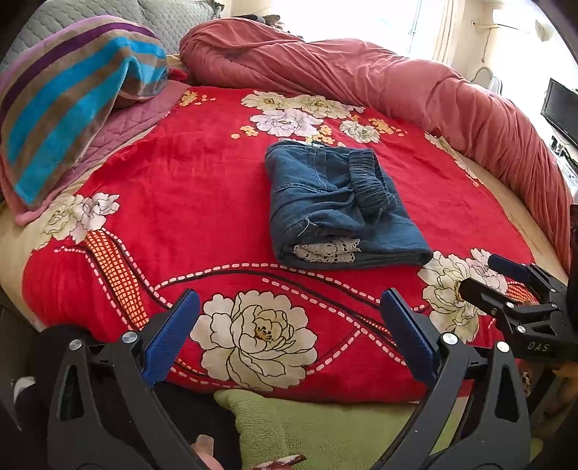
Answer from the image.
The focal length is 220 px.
### Depth reading at the pink duvet @ x=361, y=80? Roughly is fine.
55 centimetres

### Between the pants @ x=336, y=203 and the red blanket @ x=202, y=188, what's closest to the camera?
the pants

### is point x=144, y=366 more distant from the lens than point x=261, y=45
Return a boolean.
false

### Find the distance between point x=295, y=415 and the camera. Roughly is fine.
12 centimetres

